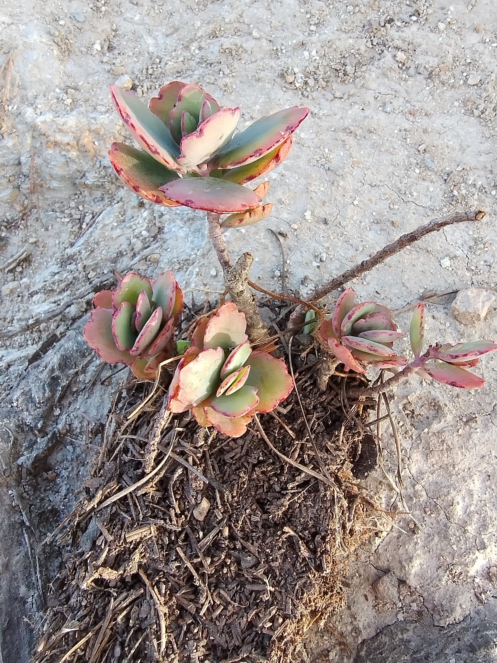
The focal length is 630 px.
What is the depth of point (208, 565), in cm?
30.6
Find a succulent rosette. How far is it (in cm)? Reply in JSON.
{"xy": [198, 150], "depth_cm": 24.1}
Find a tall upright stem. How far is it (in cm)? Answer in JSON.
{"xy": [237, 280], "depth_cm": 28.5}
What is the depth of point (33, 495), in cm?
38.2
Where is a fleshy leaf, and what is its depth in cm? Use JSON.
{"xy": [211, 194], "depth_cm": 23.2}
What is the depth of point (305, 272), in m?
0.385
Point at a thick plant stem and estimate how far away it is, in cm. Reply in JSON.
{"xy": [385, 256], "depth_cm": 27.4}
